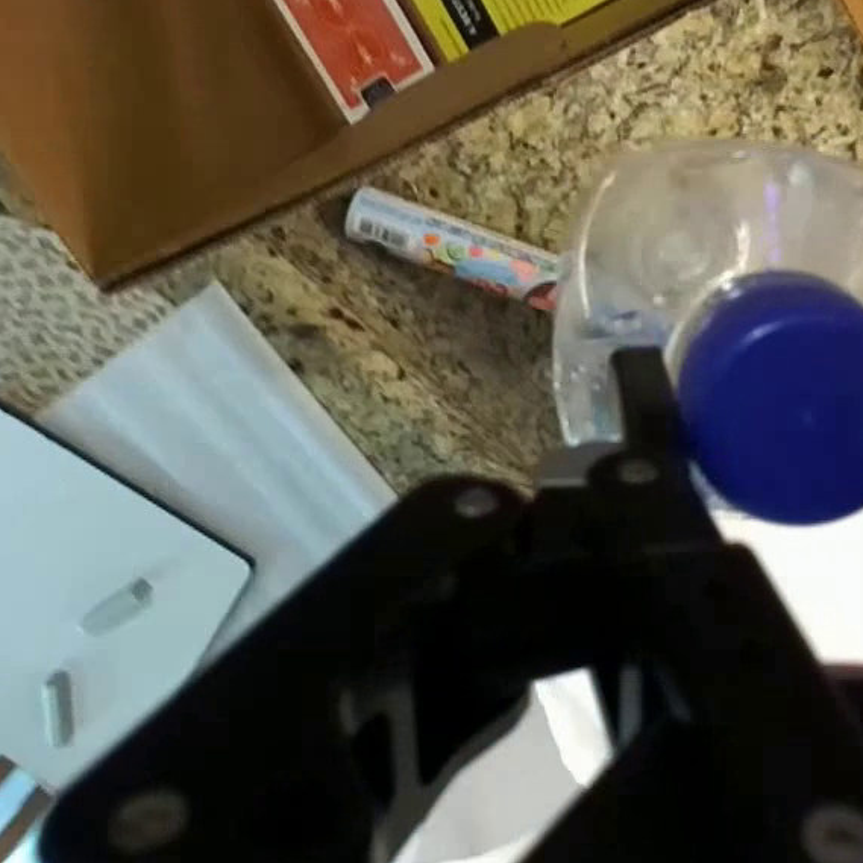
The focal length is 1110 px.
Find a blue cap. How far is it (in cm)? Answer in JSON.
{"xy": [793, 376], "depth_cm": 14.8}
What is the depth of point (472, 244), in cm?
62.7
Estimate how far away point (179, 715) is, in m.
0.090
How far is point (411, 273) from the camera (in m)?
0.641
